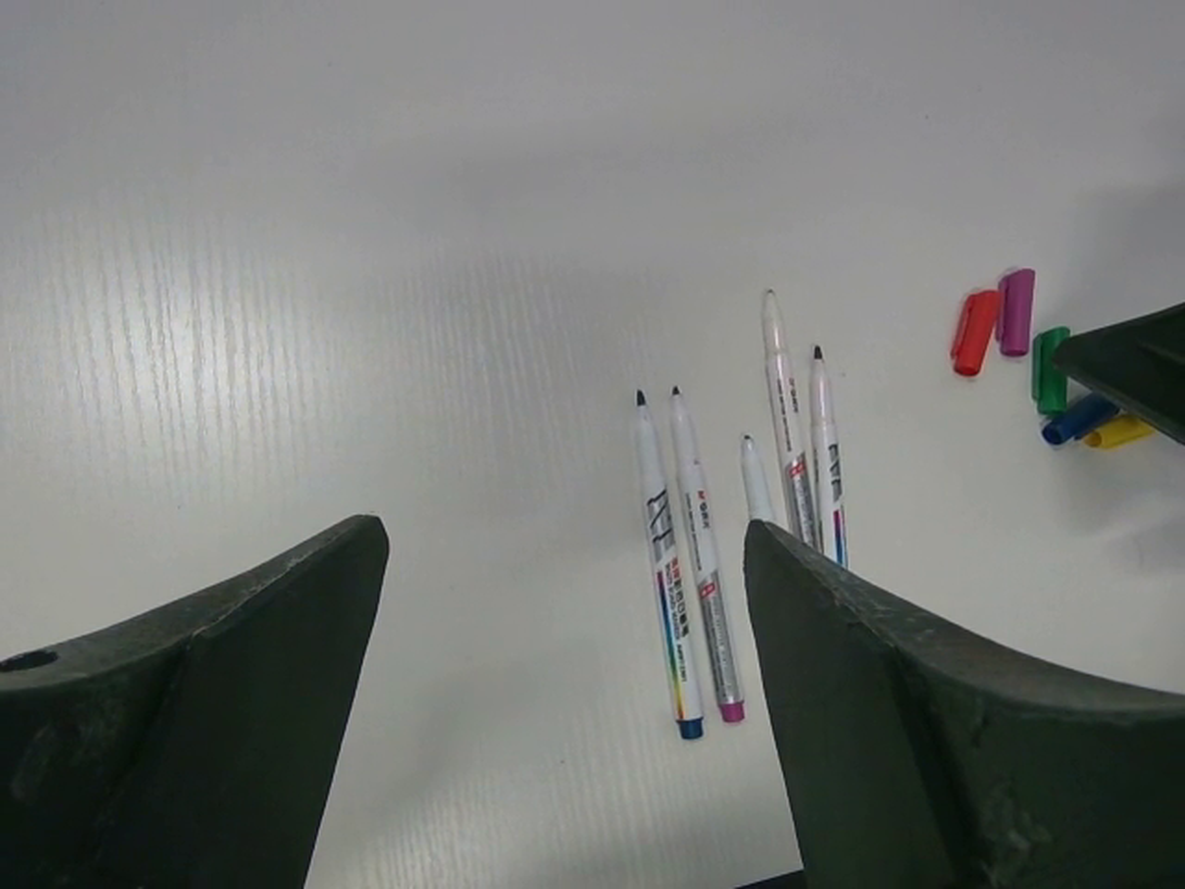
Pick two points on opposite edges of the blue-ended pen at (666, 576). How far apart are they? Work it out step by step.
Physical size ≈ 13.5 cm
Endpoints: (638, 391), (692, 739)
Size in the image = √((692 − 638)² + (739 − 391)²) = 352 px
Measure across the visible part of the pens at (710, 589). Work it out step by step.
Physical size ≈ 13.3 cm
Endpoints: (674, 388), (734, 723)
Size in the image = √((734 − 674)² + (723 − 388)²) = 340 px
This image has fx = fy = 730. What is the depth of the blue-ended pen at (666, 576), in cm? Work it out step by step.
Distance = focal length × physical size / size in the image = 730 × 13.5 / 352 = 28.0 cm
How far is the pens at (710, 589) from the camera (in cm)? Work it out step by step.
Distance = focal length × physical size / size in the image = 730 × 13.3 / 340 = 28.6 cm
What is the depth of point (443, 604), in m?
0.264
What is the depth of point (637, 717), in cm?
27.3
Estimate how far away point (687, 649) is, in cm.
27.9
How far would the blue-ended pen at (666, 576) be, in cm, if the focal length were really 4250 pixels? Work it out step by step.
Distance = focal length × physical size / size in the image = 4250 × 13.5 / 352 = 163.0 cm
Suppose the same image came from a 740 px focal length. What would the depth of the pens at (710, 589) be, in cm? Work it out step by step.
Distance = focal length × physical size / size in the image = 740 × 13.3 / 340 = 28.9 cm
